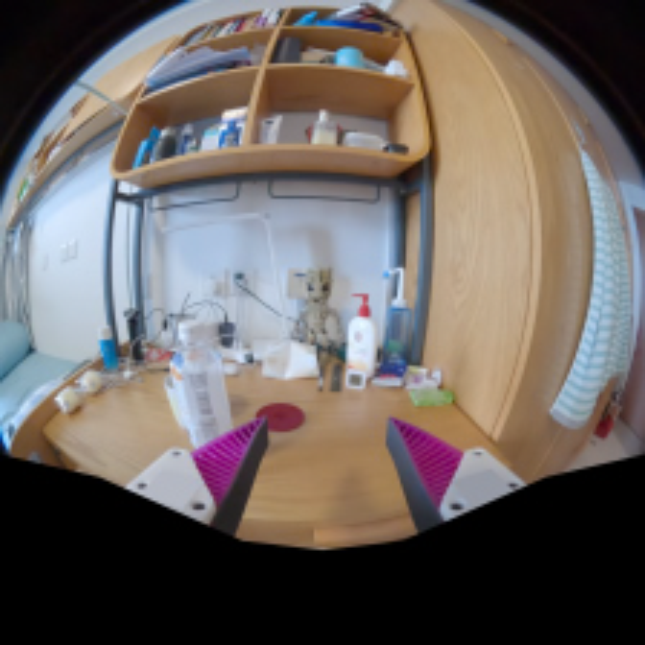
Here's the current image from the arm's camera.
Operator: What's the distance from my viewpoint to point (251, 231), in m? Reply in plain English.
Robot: From where the picture was taken, point (251, 231) is about 0.70 m away.
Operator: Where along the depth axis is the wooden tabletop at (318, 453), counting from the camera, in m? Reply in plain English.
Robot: The camera is separated from the wooden tabletop at (318, 453) by 0.34 m.
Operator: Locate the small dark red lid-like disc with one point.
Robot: (283, 421)
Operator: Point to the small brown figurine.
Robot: (312, 303)
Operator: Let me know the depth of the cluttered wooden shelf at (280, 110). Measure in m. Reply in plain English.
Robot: The distance from the camera to the cluttered wooden shelf at (280, 110) is 0.56 m.
